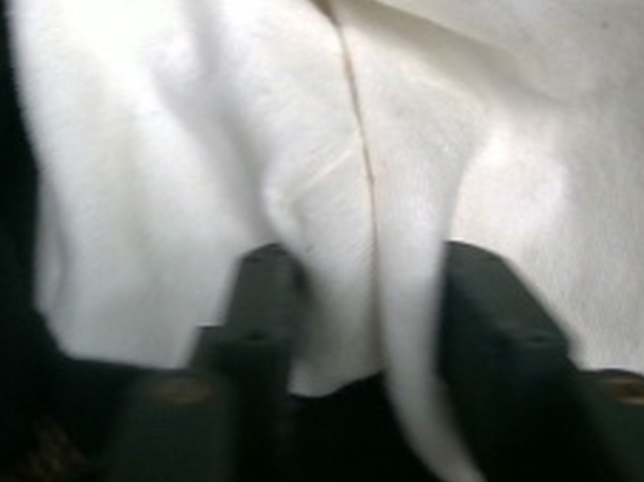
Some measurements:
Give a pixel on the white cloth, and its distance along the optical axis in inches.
column 356, row 137, 4.0 inches
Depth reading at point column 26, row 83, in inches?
4.1 inches, roughly.
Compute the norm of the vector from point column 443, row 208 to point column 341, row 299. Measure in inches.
roughly 0.9 inches
